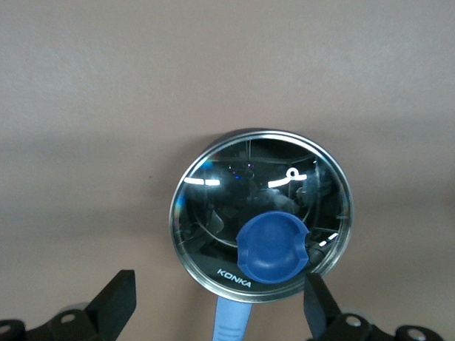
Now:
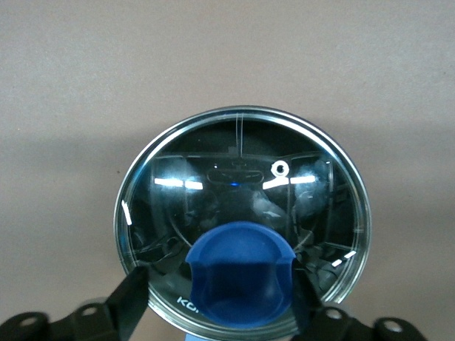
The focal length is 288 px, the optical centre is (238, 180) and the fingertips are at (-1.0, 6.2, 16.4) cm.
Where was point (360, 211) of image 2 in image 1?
[346, 201]
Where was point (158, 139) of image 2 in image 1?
[202, 157]
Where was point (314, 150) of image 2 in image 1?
[307, 155]
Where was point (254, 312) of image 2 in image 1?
[281, 271]
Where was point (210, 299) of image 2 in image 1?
[251, 265]
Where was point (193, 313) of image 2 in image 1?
[227, 280]
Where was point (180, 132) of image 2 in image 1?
[216, 151]
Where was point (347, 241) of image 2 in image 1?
[331, 225]
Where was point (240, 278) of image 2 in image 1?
[271, 249]
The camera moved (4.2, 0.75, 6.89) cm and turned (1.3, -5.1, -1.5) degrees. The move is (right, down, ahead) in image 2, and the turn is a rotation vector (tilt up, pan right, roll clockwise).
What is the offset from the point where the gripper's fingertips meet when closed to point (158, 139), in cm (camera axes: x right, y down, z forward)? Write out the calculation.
Same point in image 1: (202, 157)
Lens distortion: small
Corrected for the turn = (202, 157) rotated by (-1.3, 5.1, 1.5) degrees = (228, 163)
Disparity in x = 228 − 158 = 70 px
Pixels from centre = 228 − 238 = -10 px
Depth = (focal length × move right − pixels from centre × move ahead) ÷ disparity = (288 × 4.2 − (-10) × 6.89) ÷ 70 = (1209.6 − (-68.9)) ÷ 70 = 1278.5 ÷ 70 = 18.3 cm
Right of the camera = (x − centre x) × depth ÷ focal length = (158 − 238) × 18.3 ÷ 288 = -5.1 cm
Down from the camera = (y − centre y) × depth ÷ focal length = (139 − 180) × 18.3 ÷ 288 = -2.6 cm
Offset = (right, down, depth) − fingertips = (-5.1, -2.6, 18.3) − (-1.0, 6.2, 16.4) = (-4.1, -8.8, 1.9) cm
Between the fingers? no
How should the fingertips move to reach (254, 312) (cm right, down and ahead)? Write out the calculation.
Same point in image 1: (281, 271)
Lens distortion: small
Corrected for the turn = (281, 271) rotated by (-1.3, 5.1, 1.5) degrees = (305, 281)
Disparity in x = 305 − 254 = 51 px
Pixels from centre = 305 − 238 = 67 px
Depth = (focal length × move right − pixels from centre × move ahead) ÷ disparity = (288 × 4.2 − 67 × 6.89) ÷ 51 = (1209.6 − 461.63) ÷ 51 = 747.97 ÷ 51 = 14.7 cm
Right of the camera = (x − centre x) × depth ÷ focal length = (254 − 238) × 14.7 ÷ 288 = 0.8 cm
Down from the camera = (y − centre y) × depth ÷ focal length = (312 − 180) × 14.7 ÷ 288 = 6.7 cm
Offset = (right, down, depth) − fingertips = (0.8, 6.7, 14.7) − (-1.0, 6.2, 16.4) = (1.8, 0.5, -1.7) cm
Between the fingers? yes
